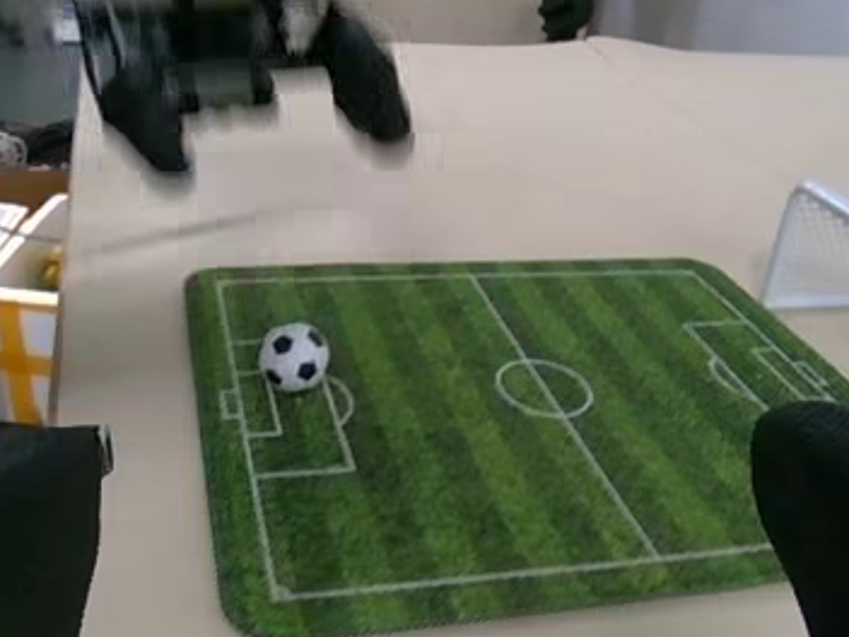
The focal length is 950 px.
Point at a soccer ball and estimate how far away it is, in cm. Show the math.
Position in the image: (295, 353)
Edges: (261, 358), (329, 358)
Span in pixels = 329 - 261 = 68 px
Physical span ~ 2.2 cm
Depth = focal length * physical span / span in pixels = 950 * 2.2 / 68 = 30.7 cm
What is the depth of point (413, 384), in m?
0.32
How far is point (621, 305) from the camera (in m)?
0.39
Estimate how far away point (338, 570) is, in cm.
24.6
